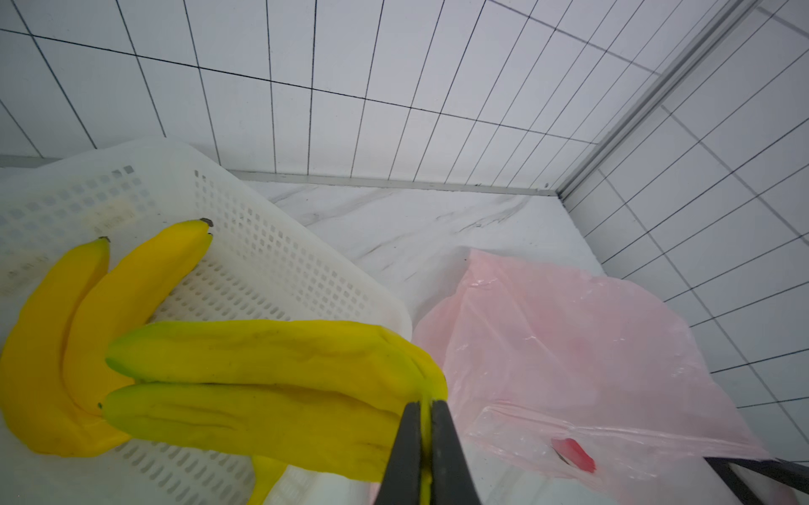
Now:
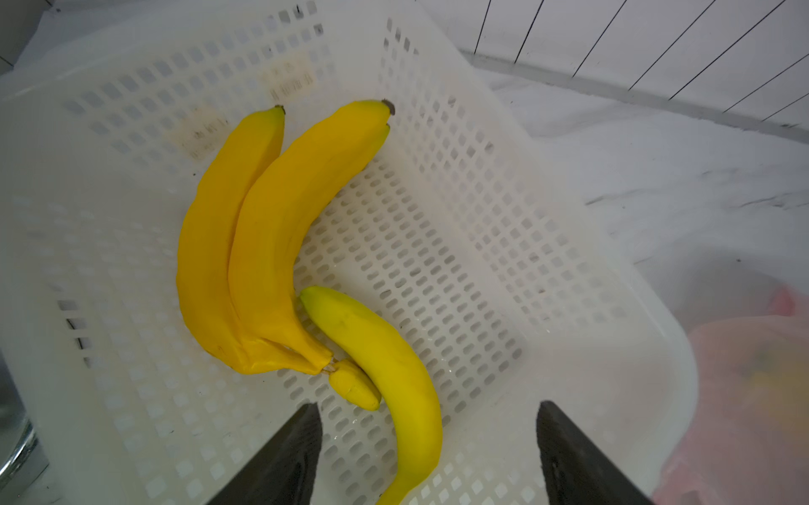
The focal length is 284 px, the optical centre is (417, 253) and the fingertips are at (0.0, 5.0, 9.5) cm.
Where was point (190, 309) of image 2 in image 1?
[18, 416]
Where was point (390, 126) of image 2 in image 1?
[212, 233]
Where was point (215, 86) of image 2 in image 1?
[35, 233]
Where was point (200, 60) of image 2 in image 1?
[20, 217]
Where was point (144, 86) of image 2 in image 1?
out of view
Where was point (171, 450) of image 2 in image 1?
out of view
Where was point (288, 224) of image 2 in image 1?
[122, 322]
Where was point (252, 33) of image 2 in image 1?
[73, 192]
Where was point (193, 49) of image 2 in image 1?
[14, 210]
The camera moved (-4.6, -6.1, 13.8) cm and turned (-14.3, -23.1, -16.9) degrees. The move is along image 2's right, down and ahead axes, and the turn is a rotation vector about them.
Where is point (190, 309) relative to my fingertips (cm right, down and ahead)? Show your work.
In image 1: (18, 416)
Lens distortion: small, but non-square pixels can throw off triangulation
Depth by eye ≈ 16.6 cm
Right of the camera ≈ -13.3 cm
Down from the camera ≈ 3.1 cm
Offset = (right, down, depth) − fingertips = (-13.3, 3.1, 16.6) − (0.0, 5.0, 9.5) = (-13.3, -1.9, 7.1) cm
Would the fingertips close on that exact spot? no
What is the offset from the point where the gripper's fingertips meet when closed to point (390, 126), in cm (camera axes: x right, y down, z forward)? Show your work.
In image 1: (212, 233)
Lens distortion: small
Corrected for the turn = (212, 233) rotated by (14.3, 23.1, 16.9) degrees = (366, 131)
Parallax in x = 366 − 390 = -24 px
Pixels from centre = 366 − 417 = -51 px
Depth = (focal length × move right − pixels from centre × move ahead) ÷ parallax = (284 × (-4.6) − (-51) × 13.8) ÷ (-24) = (-1306.4 − (-703.8)) ÷ (-24) = -602.6 ÷ (-24) = 25.1 cm
Right of the camera ≈ -2.3 cm
Down from the camera ≈ -10.6 cm
Offset = (right, down, depth) − fingertips = (-2.3, -10.6, 25.1) − (0.0, 5.0, 9.5) = (-2.3, -15.6, 15.6) cm
Would the fingertips close on that exact spot? no
